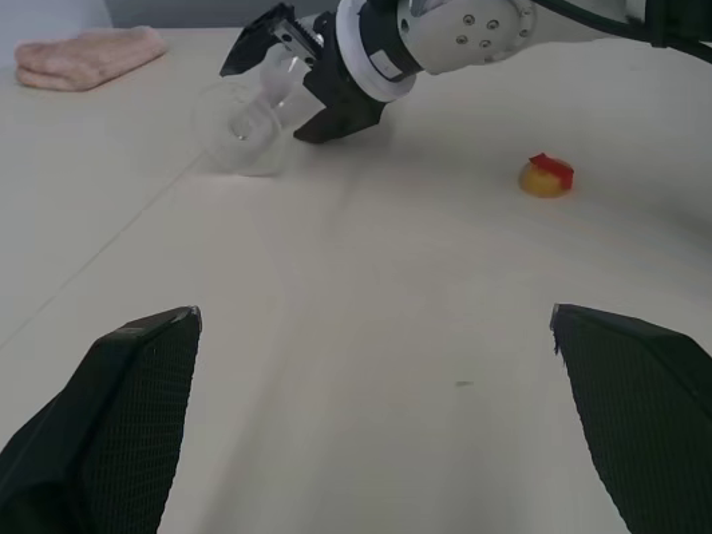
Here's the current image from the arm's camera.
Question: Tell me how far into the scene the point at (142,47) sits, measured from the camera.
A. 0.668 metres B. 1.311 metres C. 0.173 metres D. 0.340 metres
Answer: A

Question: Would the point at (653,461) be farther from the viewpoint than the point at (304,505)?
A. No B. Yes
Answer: A

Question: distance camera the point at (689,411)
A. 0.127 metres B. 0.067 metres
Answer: B

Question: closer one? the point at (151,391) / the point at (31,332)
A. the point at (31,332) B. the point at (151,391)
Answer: B

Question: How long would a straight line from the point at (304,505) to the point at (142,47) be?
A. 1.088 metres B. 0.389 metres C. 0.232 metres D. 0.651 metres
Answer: D

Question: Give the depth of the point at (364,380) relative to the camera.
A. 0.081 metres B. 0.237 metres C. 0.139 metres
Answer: B

